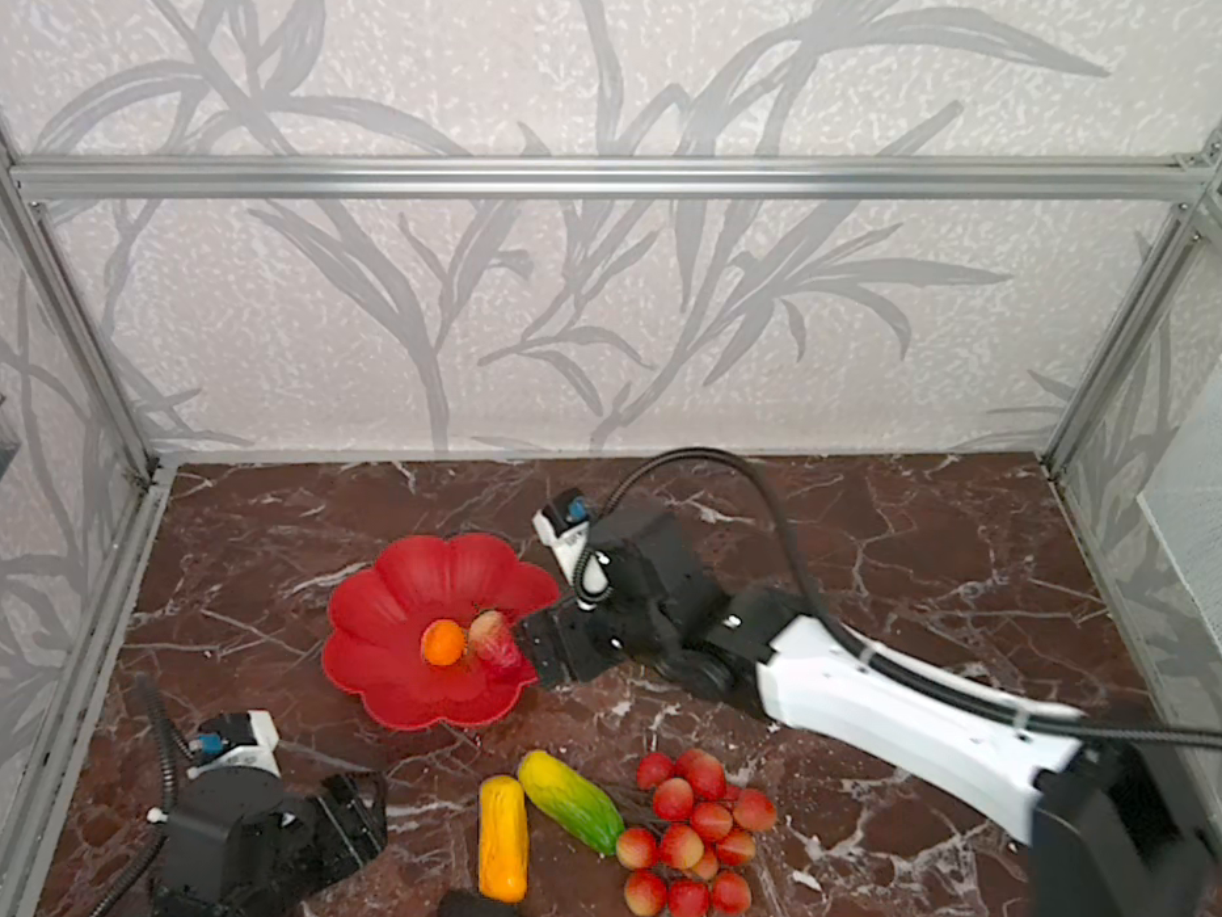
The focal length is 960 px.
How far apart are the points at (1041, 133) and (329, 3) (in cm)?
69.4
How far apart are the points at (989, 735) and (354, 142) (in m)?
0.793
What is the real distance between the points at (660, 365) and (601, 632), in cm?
51.8
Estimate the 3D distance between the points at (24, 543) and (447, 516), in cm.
46.1
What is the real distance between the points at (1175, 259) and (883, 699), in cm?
77.0
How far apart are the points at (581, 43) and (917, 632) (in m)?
0.700
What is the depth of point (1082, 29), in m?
0.883
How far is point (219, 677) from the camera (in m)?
1.032
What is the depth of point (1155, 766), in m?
0.489
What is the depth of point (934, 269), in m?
1.074
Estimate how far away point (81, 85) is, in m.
0.906
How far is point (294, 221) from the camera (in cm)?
101.9
